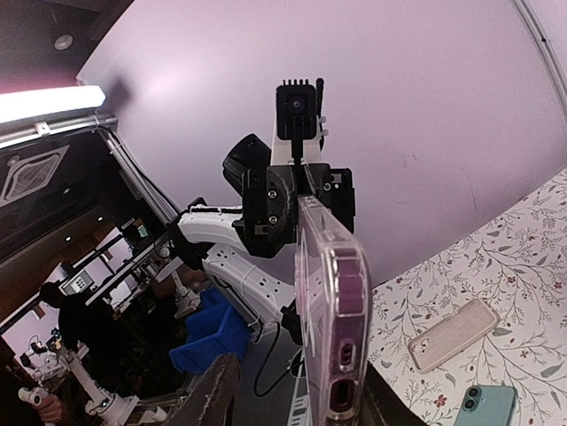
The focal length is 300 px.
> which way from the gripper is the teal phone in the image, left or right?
Right
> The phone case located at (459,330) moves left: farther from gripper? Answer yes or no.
No
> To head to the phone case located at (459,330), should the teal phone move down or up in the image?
Up
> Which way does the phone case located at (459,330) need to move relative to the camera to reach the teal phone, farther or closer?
Closer
